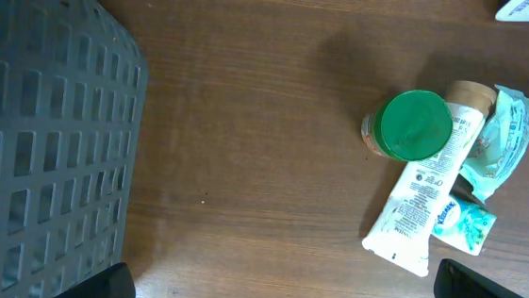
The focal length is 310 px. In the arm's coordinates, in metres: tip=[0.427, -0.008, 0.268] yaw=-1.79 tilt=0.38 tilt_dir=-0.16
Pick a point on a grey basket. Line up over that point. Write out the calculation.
Grey basket: pixel (66, 74)
Spot straight below the gripper: (292, 181)
Offset right in the picture ≈ -0.151 m
Offset up in the picture ≈ 0.088 m
Picture right, in the arm's axes = (cos(yaw), sin(yaw)) = (cos(-1.79), sin(-1.79)) = (-0.217, -0.976)
Picture up, in the arm's axes = (-sin(yaw), cos(yaw)) = (0.976, -0.217)
Move = offset right × picture right + offset up × picture up = -0.151 × (-0.217, -0.976) + 0.088 × (0.976, -0.217) = (0.119, 0.128) m
New position = tip + move = (0.427, -0.008) + (0.119, 0.128) = (0.546, 0.120) m
Length of the move = √(0.119² + 0.128²) = 0.175 m
Lined up before moving (within 0.02 m)? 0.175 ≥ 0.02, so no
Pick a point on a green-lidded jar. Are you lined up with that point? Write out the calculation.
Green-lidded jar: pixel (405, 130)
Spot straight below the gripper: (292, 181)
Offset right in the picture ≈ 0.104 m
Offset up in the picture ≈ 0.058 m
Picture right, in the arm's axes = (cos(yaw), sin(yaw)) = (cos(-1.79), sin(-1.79)) = (-0.217, -0.976)
Picture up, in the arm's axes = (-sin(yaw), cos(yaw)) = (0.976, -0.217)
Move = offset right × picture right + offset up × picture up = 0.104 × (-0.217, -0.976) + 0.058 × (0.976, -0.217) = (0.034, -0.114) m
New position = tip + move = (0.427, -0.008) + (0.034, -0.114) = (0.461, -0.122) m
Length of the move = √(0.034² + (-0.114)²) = 0.119 m
Lined up (within 0.02 m)? 0.119 ≥ 0.02, so no
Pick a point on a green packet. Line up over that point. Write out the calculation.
Green packet: pixel (498, 150)
Spot straight below the gripper: (292, 181)
Offset right in the picture ≈ 0.217 m
Offset up in the picture ≈ 0.041 m
Picture right, in the arm's axes = (cos(yaw), sin(yaw)) = (cos(-1.79), sin(-1.79)) = (-0.217, -0.976)
Picture up, in the arm's axes = (-sin(yaw), cos(yaw)) = (0.976, -0.217)
Move = offset right × picture right + offset up × picture up = 0.217 × (-0.217, -0.976) + 0.041 × (0.976, -0.217) = (-0.007, -0.221) m
New position = tip + move = (0.427, -0.008) + (-0.007, -0.221) = (0.420, -0.229) m
Length of the move = √((-0.007)² + (-0.221)²) = 0.221 m
Lined up before moving (within 0.02 m)? 0.221 ≥ 0.02, so no
